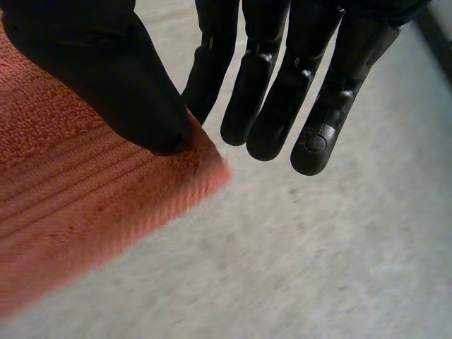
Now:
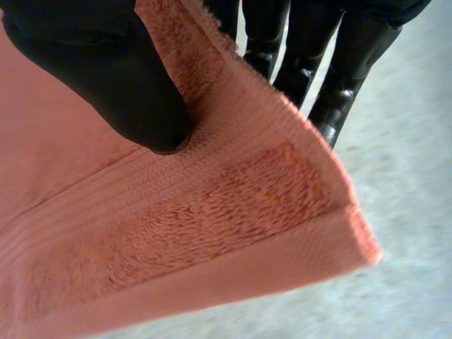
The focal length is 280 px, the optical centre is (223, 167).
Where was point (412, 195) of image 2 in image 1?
[381, 199]
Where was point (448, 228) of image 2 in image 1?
[416, 229]
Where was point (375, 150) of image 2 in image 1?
[343, 158]
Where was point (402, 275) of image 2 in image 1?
[381, 282]
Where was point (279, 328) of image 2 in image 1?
out of view
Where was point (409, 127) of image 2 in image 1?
[371, 133]
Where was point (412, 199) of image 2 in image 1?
[381, 204]
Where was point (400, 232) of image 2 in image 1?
[374, 237]
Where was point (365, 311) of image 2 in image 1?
[351, 325]
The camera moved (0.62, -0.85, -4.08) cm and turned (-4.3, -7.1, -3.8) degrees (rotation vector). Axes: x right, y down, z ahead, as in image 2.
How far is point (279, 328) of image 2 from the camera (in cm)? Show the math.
Match in image 1: out of view, so can't triangulate
Estimated depth ≈ 57.9 cm
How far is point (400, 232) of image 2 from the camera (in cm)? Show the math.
Match in image 1: (374, 237)
Lens distortion: small
Corrected for the turn = (374, 237) rotated by (4.3, 7.1, 3.8) degrees = (414, 231)
Disparity in x = 414 - 400 = 14 px
Pixels from centre = 414 - 223 = 191 px
Depth = (focal length · move right - pixels from centre · move ahead) / disparity = (280 · 0.62 - 191 · (-4.08)) / 14 = (173.6 - (-779.28)) / 14 = 952.88 / 14 = 68.1 cm
